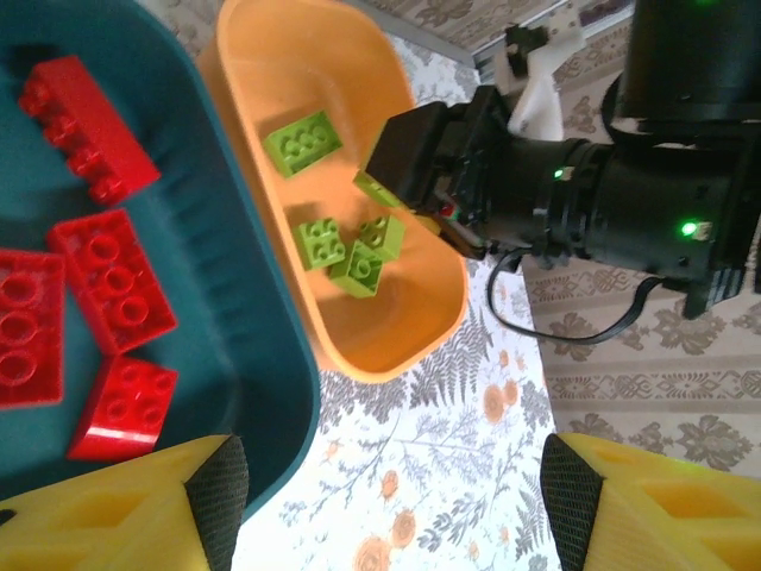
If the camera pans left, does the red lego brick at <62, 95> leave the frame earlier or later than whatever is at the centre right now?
later
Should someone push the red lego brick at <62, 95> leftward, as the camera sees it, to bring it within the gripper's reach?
no
